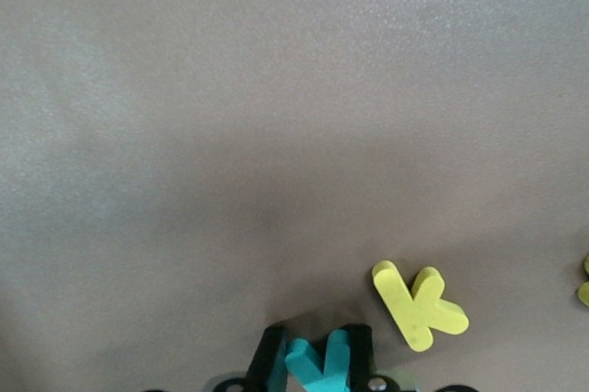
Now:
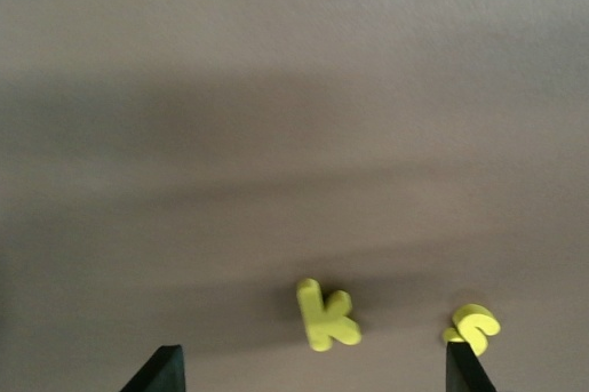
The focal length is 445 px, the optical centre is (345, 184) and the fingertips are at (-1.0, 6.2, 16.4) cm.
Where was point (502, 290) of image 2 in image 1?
out of view
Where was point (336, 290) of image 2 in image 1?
[421, 269]
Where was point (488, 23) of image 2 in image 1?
out of view
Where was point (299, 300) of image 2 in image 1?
[379, 289]
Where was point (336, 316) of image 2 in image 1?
[430, 300]
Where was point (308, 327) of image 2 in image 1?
[399, 322]
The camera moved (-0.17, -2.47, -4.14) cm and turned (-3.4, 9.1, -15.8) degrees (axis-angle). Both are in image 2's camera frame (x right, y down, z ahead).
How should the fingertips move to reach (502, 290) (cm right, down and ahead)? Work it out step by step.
Match in image 1: out of view, so can't triangulate
Estimated depth ≈ 20.8 cm
Right of the camera = (x - centre x) * depth / focal length = (502 - 345) * 20.8 / 445 = 7.3 cm
Down from the camera = (y - centre y) * depth / focal length = (290 - 184) * 20.8 / 445 = 5.0 cm
From the fingertips = (right, down, depth) - fingertips = (7.3, 5.0, 20.8) - (-1.0, 6.2, 16.4) = (8.3, -1.2, 4.4) cm
Would closing now pinch that exact spot? no
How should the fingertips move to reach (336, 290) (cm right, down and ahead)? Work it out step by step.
Match in image 1: (421, 269)
Lens distortion: small
Without the rotation = (421, 269) rotated by (3.4, -9.1, 15.8) degrees = (328, 249)
Parallax in y = 249 - 290 = -41 px
Pixels from centre = 249 - 184 = 65 px
Depth = (focal length * move down - pixels from centre * move ahead) / parallax = (445 * (-2.47) - 65 * (-4.14)) / (-41) = (-1099.15 - (-269.1)) / (-41) = -830.05 / (-41) = 20.2 cm
Right of the camera = (x - centre x) * depth / focal length = (336 - 345) * 20.2 / 445 = -0.4 cm
Down from the camera = (y - centre y) * depth / focal length = (290 - 184) * 20.2 / 445 = 4.8 cm
From the fingertips = (right, down, depth) - fingertips = (-0.4, 4.8, 20.2) - (-1.0, 6.2, 16.4) = (0.6, -1.4, 3.8) cm
Would closing now pinch that exact spot? no
